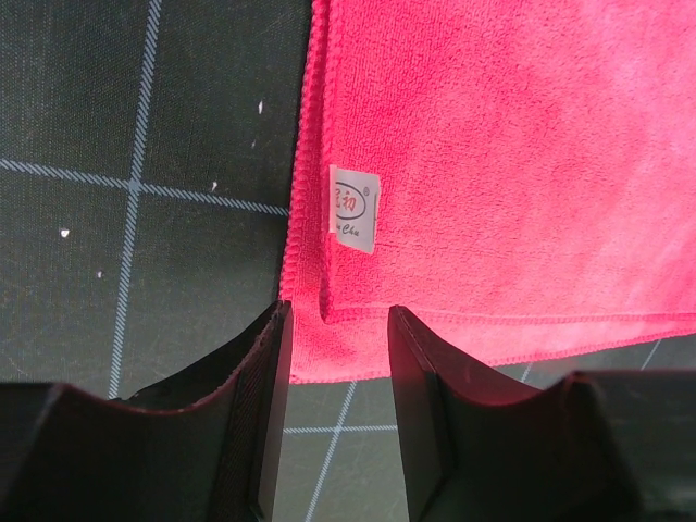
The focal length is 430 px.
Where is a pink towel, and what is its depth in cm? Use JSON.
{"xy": [523, 129], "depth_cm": 18.0}
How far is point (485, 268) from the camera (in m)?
0.204
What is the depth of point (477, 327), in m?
0.218
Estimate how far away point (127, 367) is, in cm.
16.7
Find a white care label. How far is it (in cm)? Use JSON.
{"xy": [356, 189], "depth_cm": 15.2}
